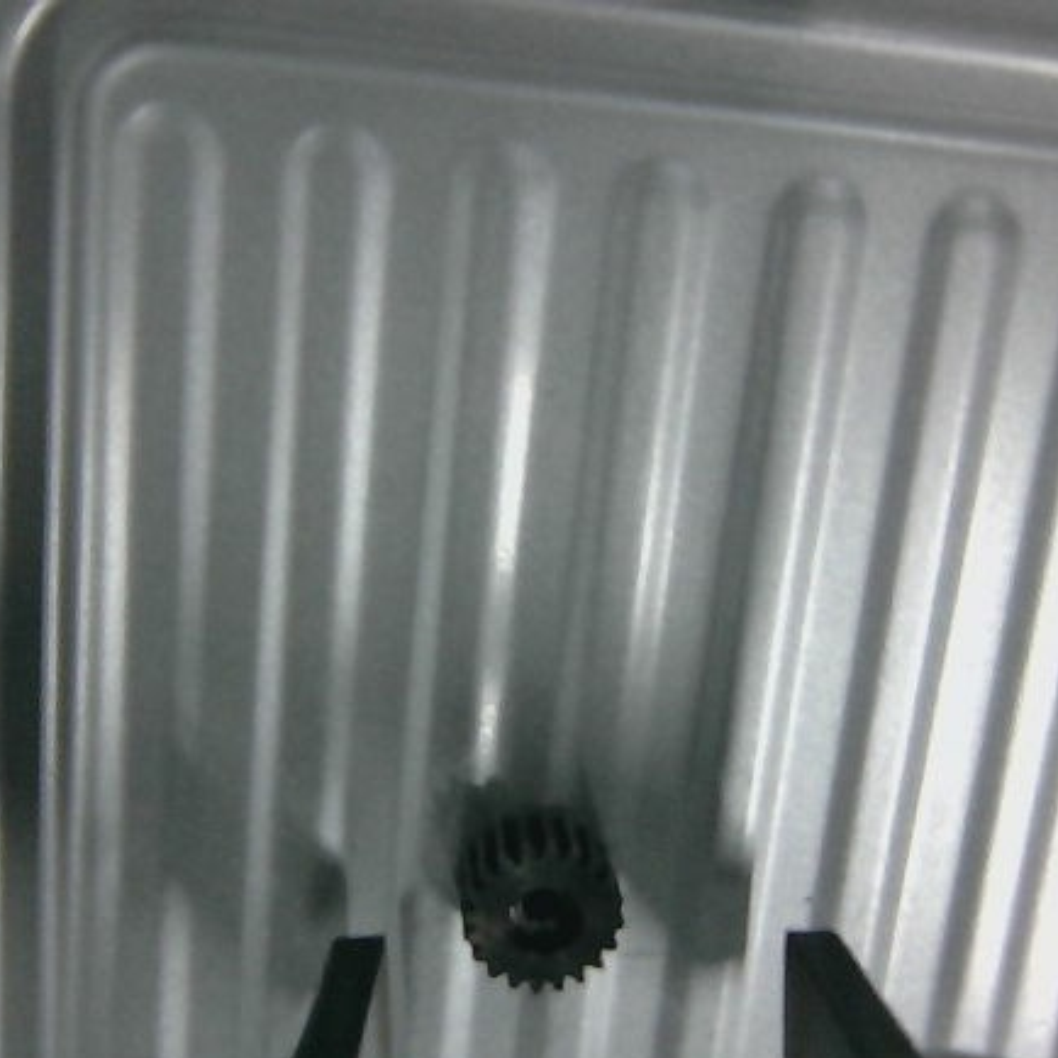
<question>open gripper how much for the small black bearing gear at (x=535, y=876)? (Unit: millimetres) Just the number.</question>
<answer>21</answer>
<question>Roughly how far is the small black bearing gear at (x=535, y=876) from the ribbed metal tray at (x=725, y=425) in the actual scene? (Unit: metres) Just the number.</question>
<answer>0.064</answer>
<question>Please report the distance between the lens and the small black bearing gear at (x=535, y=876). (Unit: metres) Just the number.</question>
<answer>0.148</answer>
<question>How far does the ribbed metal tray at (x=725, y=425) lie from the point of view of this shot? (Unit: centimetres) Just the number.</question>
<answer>14.9</answer>
